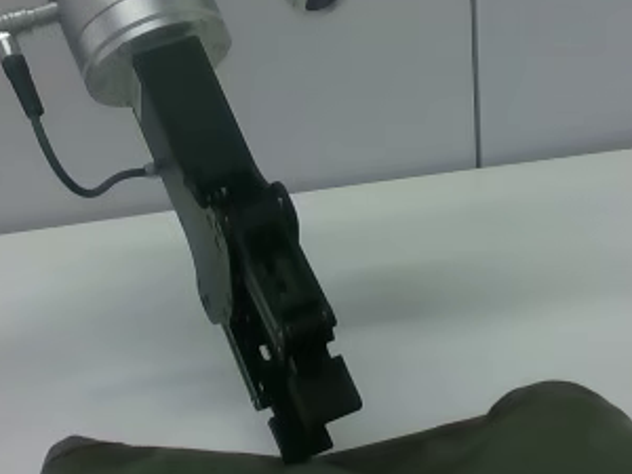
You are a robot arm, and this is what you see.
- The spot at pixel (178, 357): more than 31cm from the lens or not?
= yes
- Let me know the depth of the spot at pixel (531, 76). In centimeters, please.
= 80.0
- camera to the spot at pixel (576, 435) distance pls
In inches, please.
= 17.7
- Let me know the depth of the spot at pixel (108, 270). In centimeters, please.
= 69.0
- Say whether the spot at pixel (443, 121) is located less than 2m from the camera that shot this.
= yes
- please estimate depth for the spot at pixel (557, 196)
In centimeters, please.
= 74.5
